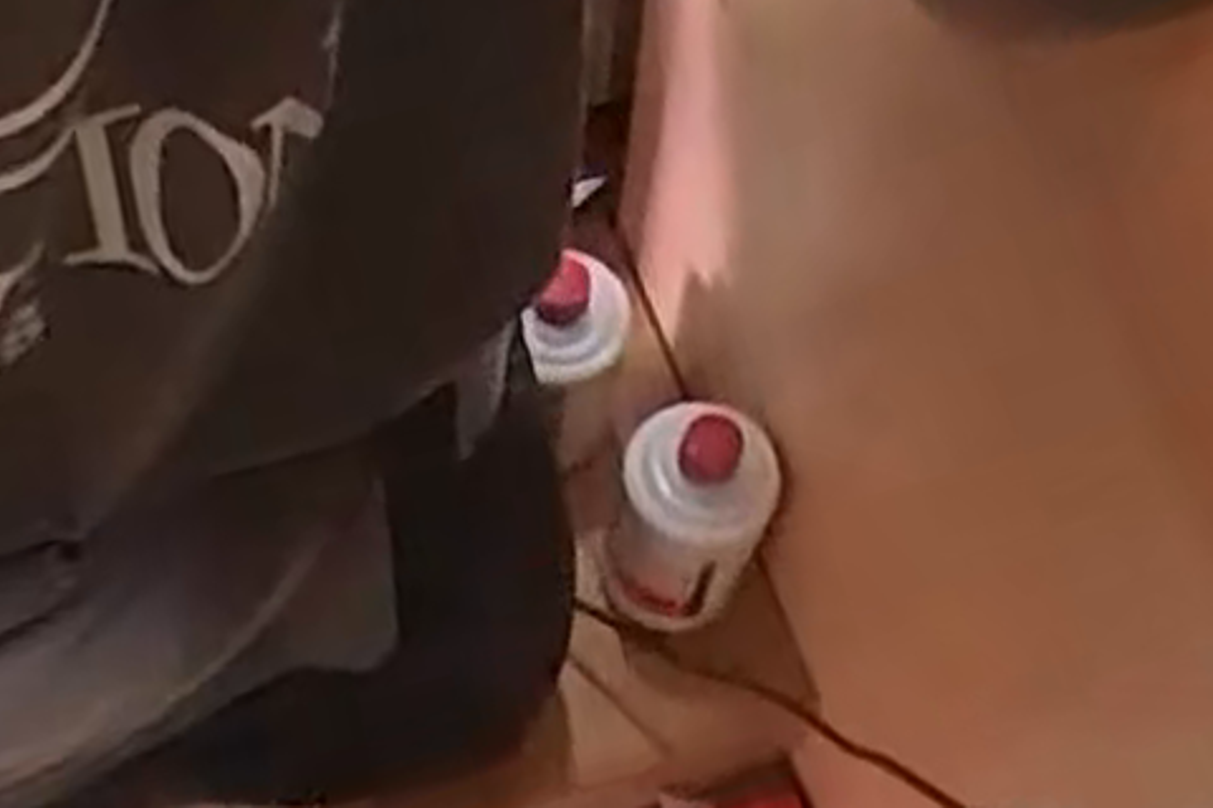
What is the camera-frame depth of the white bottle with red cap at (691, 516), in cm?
91.1
